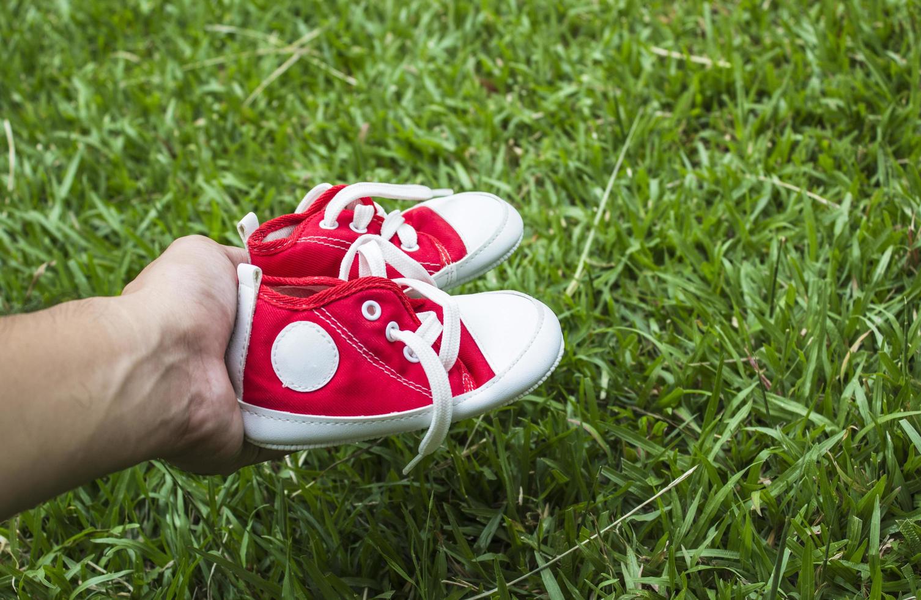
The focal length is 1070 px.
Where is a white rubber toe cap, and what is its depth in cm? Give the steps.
Location: (509, 346)
Opposite edges: (493, 406), (521, 294)
Span in the image = √((521 − 493)² + (406 − 294)²) = 115 px
Physical span ≈ 4.4 cm
Distance from the camera = focal length × physical span ÷ span in the image = 1070 × 4.4 ÷ 115 = 40.9 cm
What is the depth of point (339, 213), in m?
0.45
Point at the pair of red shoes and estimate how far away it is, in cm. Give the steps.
Location: (381, 319)
Opposite edges: (229, 346), (544, 305)
Span in the image = √((544 − 229)² + (346 − 305)²) = 318 px
Physical span ≈ 11.9 cm
Distance from the camera = focal length × physical span ÷ span in the image = 1070 × 11.9 ÷ 318 = 40.0 cm
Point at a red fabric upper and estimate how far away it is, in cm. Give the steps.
Location: (356, 348)
Opposite edges: (251, 333), (493, 372)
Span in the image = √((493 − 251)² + (372 − 333)²) = 245 px
Physical span ≈ 8.8 cm
Distance from the camera = focal length × physical span ÷ span in the image = 1070 × 8.8 ÷ 245 = 38.4 cm
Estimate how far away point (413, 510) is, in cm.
43.9
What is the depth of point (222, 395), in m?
0.37
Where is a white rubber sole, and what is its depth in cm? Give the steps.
Location: (413, 419)
Opposite edges: (255, 444), (559, 361)
Span in the image = √((559 − 255)² + (444 − 361)²) = 315 px
Physical span ≈ 11.5 cm
Distance from the camera = focal length × physical span ÷ span in the image = 1070 × 11.5 ÷ 315 = 39.1 cm
